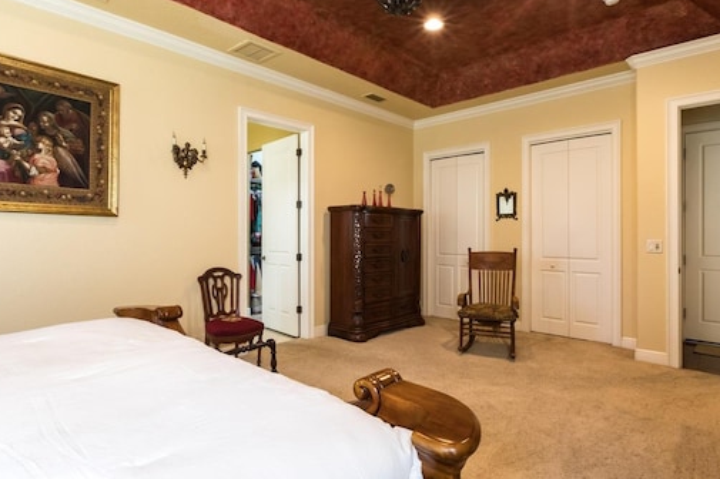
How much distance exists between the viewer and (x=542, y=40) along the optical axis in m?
4.31

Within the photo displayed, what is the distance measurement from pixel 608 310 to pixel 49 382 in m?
4.78

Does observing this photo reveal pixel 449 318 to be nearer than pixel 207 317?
No

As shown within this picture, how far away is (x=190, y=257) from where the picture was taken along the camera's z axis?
11.5 ft

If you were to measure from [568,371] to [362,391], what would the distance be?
9.74 feet

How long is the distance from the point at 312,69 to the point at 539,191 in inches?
114

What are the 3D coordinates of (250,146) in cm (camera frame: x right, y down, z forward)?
(-154, -131, 567)

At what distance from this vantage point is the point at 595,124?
447cm

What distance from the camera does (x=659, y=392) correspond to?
120 inches

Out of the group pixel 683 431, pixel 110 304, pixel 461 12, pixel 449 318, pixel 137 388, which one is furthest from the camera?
pixel 449 318

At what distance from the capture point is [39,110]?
2.67 m

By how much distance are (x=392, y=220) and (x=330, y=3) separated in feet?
7.54

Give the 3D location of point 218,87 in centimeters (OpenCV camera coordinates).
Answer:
(-129, -138, 367)

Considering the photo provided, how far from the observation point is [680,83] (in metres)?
3.67

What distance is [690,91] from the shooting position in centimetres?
362

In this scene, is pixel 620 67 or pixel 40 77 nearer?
pixel 40 77

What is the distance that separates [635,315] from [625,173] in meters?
1.44

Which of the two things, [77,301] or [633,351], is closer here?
[77,301]

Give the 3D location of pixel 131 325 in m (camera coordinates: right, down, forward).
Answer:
(-0.99, 0.37, 1.75)

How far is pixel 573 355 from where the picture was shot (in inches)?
155

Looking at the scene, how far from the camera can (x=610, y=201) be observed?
4.39 m

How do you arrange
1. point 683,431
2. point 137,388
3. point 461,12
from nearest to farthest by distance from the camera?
1. point 137,388
2. point 683,431
3. point 461,12

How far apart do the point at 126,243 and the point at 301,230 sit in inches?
73.0
